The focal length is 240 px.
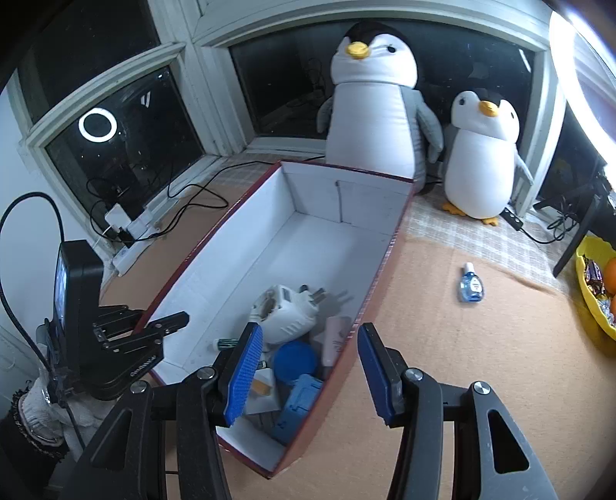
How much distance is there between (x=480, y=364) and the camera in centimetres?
20.3

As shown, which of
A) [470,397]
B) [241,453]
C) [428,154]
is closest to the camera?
[470,397]

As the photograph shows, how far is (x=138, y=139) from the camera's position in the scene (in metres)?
0.395

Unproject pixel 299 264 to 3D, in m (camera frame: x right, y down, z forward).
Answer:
(-0.014, -0.004, 0.326)

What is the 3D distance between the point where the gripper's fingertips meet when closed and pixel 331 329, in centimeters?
12.3

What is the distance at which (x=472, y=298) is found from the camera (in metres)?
0.240

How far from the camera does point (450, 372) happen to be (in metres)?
0.208

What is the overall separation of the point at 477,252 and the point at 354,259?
0.631ft

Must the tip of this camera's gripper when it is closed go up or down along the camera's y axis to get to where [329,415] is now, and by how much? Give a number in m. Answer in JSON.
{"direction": "down", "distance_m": 0.115}

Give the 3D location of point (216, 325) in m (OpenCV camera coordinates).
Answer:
(-0.121, 0.077, 0.290)

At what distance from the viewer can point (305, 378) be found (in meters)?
0.213

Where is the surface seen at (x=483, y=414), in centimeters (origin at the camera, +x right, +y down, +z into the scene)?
(5.6, 4.7, 5.0)

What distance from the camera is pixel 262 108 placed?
578 millimetres

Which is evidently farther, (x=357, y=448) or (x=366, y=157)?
(x=366, y=157)

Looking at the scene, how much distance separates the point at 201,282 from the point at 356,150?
285mm

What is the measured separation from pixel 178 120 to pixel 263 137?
0.245 m

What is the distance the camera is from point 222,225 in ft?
0.853

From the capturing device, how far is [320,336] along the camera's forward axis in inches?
10.22

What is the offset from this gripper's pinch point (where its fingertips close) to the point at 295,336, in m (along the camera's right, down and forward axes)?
(-0.015, 0.035, 0.109)

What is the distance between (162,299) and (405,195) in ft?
0.973

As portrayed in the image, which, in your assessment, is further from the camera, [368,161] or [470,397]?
[368,161]

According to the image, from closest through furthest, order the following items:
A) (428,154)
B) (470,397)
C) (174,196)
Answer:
(470,397), (428,154), (174,196)

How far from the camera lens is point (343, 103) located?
0.958 feet

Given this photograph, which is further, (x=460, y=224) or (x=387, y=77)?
(x=460, y=224)

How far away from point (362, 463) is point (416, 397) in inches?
7.34

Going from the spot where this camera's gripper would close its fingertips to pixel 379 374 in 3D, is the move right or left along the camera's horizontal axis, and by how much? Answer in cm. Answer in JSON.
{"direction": "right", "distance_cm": 2.5}

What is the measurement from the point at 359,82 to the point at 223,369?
35.5 cm
